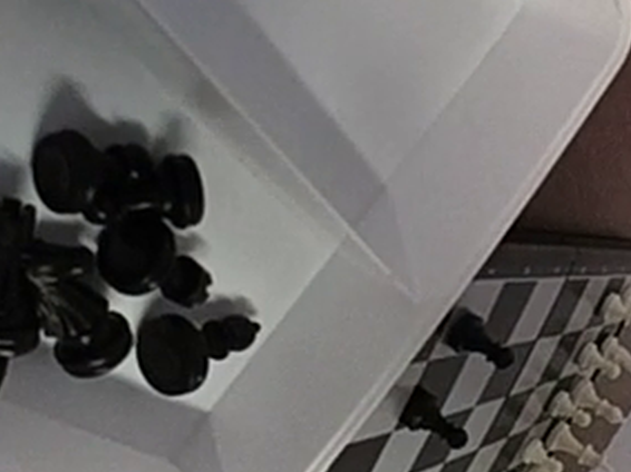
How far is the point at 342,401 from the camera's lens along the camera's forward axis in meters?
0.197

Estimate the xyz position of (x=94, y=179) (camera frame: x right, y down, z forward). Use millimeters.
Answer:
(-41, -10, 137)

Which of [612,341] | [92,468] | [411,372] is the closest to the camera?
[92,468]

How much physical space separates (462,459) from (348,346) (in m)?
0.172

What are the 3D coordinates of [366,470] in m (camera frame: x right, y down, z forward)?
(0.019, 0.089, 0.276)

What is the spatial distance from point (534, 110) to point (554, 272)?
0.125m

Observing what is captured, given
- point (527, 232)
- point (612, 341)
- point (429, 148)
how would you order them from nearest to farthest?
1. point (429, 148)
2. point (527, 232)
3. point (612, 341)

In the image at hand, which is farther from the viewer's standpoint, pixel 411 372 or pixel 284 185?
pixel 411 372

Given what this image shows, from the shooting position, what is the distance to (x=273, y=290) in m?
0.207

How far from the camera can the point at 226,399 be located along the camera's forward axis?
21.2 centimetres

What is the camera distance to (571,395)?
424 millimetres

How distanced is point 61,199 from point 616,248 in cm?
31.5

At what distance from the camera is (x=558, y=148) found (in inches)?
7.96

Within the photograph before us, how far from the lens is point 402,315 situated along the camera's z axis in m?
0.200

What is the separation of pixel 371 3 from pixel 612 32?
78mm

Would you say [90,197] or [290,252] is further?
[290,252]

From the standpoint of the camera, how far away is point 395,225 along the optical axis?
0.213 m

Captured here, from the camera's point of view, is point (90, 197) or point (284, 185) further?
point (284, 185)

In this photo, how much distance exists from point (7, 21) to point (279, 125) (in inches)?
2.94

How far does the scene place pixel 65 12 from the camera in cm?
12.6

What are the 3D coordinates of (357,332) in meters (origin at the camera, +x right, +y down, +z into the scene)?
(0.012, 0.026, 0.204)

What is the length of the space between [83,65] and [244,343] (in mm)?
88

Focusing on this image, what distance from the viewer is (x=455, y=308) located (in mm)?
262
